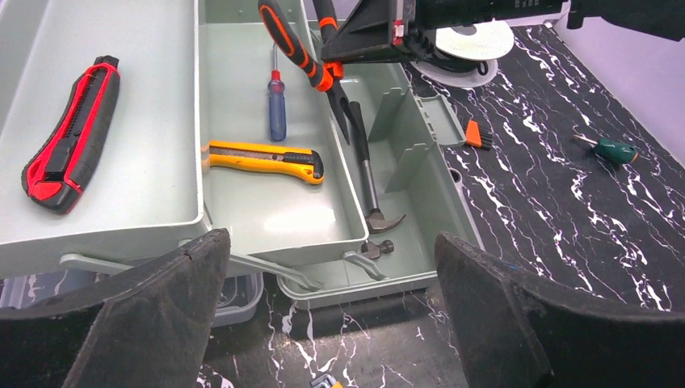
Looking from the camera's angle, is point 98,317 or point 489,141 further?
point 489,141

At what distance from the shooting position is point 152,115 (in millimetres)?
304

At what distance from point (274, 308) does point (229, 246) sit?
0.940 ft

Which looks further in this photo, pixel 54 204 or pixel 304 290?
pixel 304 290

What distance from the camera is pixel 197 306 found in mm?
117

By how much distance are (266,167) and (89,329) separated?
293mm

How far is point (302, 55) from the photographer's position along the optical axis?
0.305 meters

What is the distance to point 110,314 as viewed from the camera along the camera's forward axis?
72mm

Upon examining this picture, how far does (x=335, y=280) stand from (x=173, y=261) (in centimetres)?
34.4

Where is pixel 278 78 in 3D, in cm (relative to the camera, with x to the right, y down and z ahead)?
(-7.0, -14.3, 42.1)

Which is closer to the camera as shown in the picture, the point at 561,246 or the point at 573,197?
the point at 561,246

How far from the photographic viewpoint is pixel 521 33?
2.640ft

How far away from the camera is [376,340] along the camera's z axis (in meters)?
0.410

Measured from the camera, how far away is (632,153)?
0.586 m

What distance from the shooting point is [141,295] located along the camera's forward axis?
84 millimetres

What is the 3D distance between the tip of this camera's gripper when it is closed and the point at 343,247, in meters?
0.149

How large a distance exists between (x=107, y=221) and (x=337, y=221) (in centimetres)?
18.9

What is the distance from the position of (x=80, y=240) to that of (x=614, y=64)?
0.999m

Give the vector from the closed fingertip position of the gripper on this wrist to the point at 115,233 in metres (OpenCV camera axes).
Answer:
(-0.128, 0.003, 0.056)

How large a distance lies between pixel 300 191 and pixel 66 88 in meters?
0.230

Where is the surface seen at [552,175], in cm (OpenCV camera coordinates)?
(36.4, -3.7, 58.1)

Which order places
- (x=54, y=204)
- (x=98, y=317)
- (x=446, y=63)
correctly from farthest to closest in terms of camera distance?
(x=446, y=63) > (x=54, y=204) > (x=98, y=317)

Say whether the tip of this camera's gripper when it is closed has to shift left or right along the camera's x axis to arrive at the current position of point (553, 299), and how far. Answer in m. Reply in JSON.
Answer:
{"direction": "right", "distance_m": 0.050}

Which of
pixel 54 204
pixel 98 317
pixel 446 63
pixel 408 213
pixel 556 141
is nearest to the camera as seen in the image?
pixel 98 317

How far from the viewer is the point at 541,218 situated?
0.532m

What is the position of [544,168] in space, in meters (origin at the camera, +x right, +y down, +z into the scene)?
(0.354, -0.049, 0.588)

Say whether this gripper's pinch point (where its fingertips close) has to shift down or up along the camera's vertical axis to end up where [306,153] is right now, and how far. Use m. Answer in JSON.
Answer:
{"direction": "up", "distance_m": 0.062}
